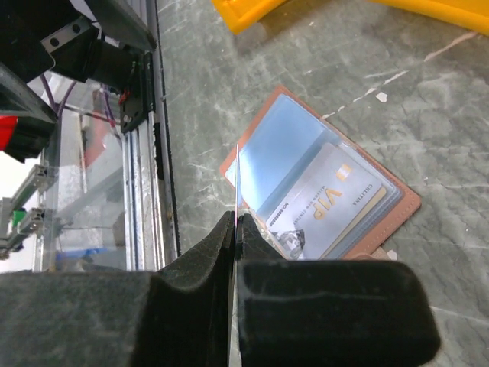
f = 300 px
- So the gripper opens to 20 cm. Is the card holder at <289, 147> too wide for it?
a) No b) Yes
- a
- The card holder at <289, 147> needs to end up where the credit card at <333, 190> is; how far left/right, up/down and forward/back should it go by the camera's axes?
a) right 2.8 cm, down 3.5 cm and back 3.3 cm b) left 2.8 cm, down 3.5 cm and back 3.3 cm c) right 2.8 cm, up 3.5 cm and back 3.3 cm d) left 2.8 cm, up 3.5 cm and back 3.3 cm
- a
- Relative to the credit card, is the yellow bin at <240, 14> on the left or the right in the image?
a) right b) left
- b
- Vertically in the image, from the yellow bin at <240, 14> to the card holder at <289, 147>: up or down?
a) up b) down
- b
